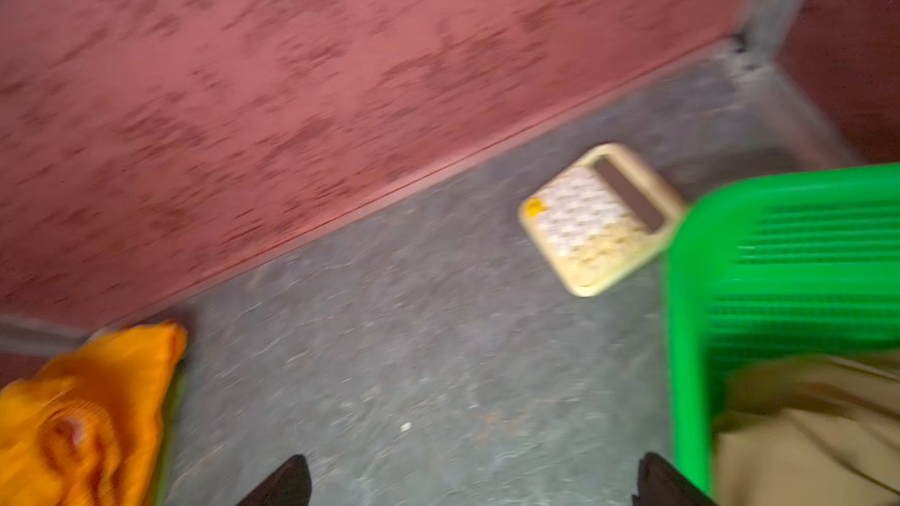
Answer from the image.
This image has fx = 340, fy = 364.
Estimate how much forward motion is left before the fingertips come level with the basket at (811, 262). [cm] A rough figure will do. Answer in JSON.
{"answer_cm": 19}
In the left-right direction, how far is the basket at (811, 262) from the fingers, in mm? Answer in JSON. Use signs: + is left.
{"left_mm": -280}
